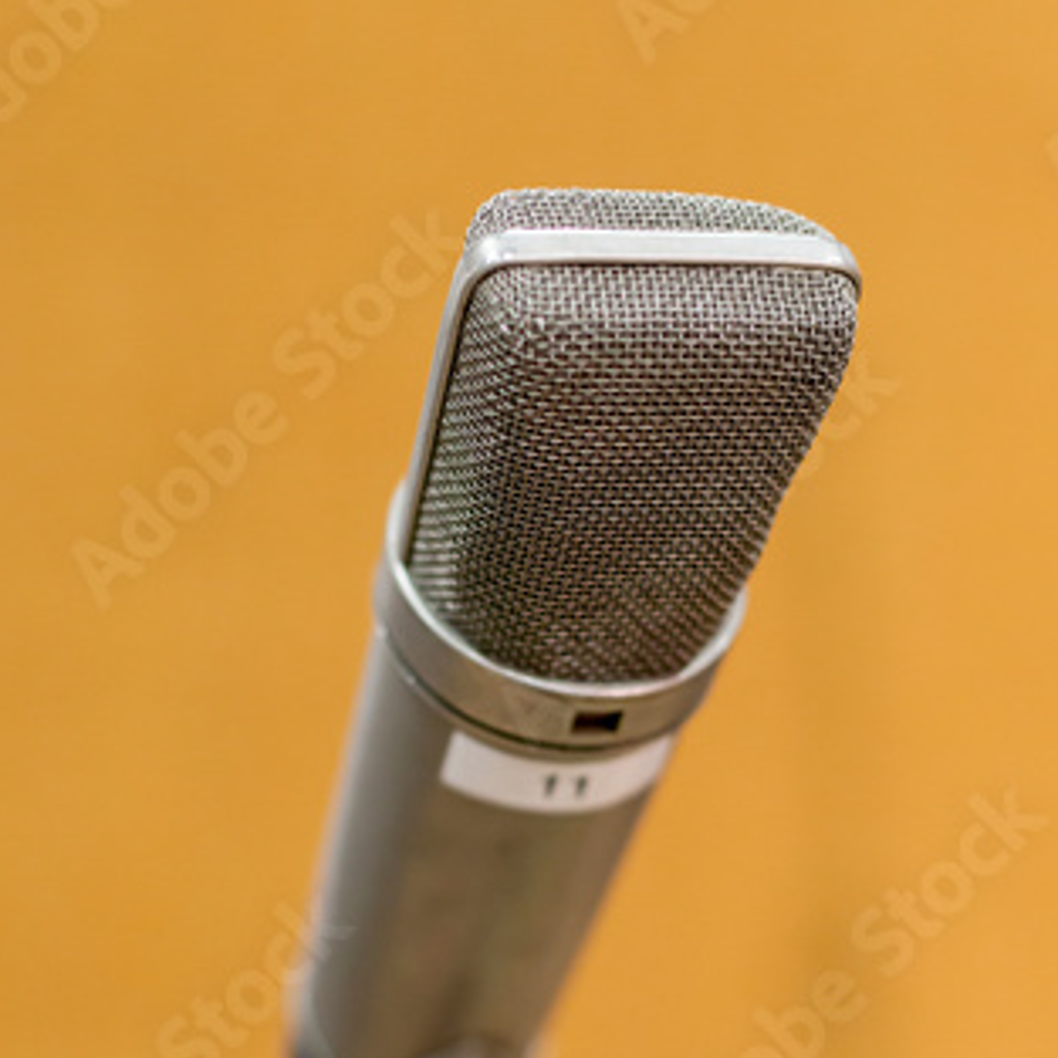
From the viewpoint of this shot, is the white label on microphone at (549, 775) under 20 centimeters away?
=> No
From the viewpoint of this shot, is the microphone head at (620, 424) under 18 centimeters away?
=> No
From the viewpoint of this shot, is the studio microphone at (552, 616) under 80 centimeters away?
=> Yes
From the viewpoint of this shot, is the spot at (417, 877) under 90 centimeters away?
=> Yes
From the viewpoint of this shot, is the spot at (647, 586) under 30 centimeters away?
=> No
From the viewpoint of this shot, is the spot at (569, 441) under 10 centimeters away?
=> No
